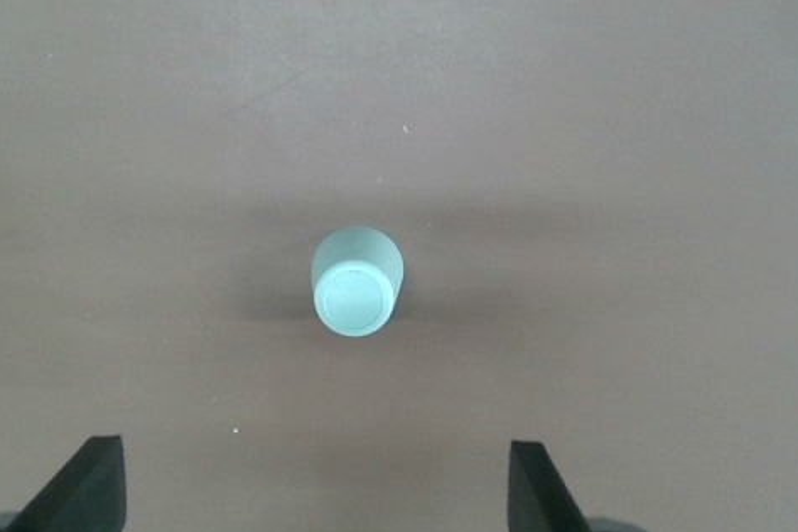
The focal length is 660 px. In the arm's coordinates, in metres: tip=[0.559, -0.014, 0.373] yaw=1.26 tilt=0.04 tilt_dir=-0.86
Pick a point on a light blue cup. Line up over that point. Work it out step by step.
Light blue cup: at (356, 271)
Where the gripper would land: (358, 223)
Gap right in the picture: about 0.000 m
Gap up in the picture: about -0.021 m
Picture right, in the arm's axes = (cos(yaw), sin(yaw)) = (cos(1.26), sin(1.26)) = (0.306, 0.952)
Picture up, in the arm's axes = (-sin(yaw), cos(yaw)) = (-0.952, 0.306)
Move = gap right * picture right + gap up * picture up = 0.000 * (0.306, 0.952) + (-0.021) * (-0.952, 0.306) = (0.020, -0.006) m
Goal = tip + move = (0.559, -0.014) + (0.020, -0.006) = (0.579, -0.020) m
Distance to move = sqrt(0.020^2 + (-0.006)^2) = 0.021 m
Lined up already (within 0.02 m)? 0.021 >= 0.02, so no
